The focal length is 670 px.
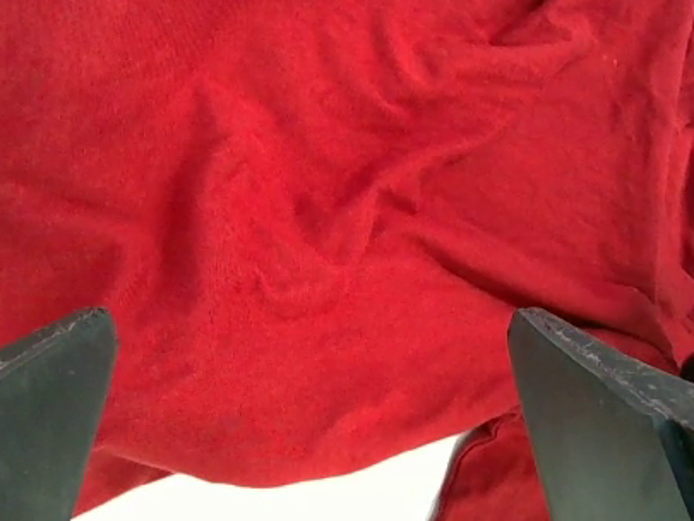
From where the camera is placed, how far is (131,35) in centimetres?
23.6

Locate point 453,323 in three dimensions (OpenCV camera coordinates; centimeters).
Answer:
(5.3, 3.1, 33.6)

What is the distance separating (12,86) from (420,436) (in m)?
0.21

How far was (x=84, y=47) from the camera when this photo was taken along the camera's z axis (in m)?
0.22

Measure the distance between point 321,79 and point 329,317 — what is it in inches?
4.25

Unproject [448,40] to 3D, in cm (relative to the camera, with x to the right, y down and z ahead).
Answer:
(5.2, -11.4, 34.5)

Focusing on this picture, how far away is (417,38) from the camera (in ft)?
1.10

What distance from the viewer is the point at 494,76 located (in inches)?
13.88

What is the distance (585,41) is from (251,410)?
0.956 ft

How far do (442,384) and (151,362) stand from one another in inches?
5.85

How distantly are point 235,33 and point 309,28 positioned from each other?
40mm

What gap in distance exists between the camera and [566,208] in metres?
0.40

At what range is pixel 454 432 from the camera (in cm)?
31.9

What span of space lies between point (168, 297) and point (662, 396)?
0.18 meters

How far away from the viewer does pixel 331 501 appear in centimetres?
30.9

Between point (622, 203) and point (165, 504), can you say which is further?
point (622, 203)

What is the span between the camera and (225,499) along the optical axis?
0.923 feet

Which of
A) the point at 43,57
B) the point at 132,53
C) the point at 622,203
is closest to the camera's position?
the point at 43,57

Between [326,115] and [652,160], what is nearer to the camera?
[326,115]

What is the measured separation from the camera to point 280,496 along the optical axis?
11.65 inches

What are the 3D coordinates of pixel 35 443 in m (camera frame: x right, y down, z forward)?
(-0.052, 0.031, 0.112)

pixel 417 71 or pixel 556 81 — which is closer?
pixel 417 71

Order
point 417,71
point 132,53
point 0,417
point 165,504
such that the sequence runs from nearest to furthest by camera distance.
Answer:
point 0,417 → point 132,53 → point 165,504 → point 417,71
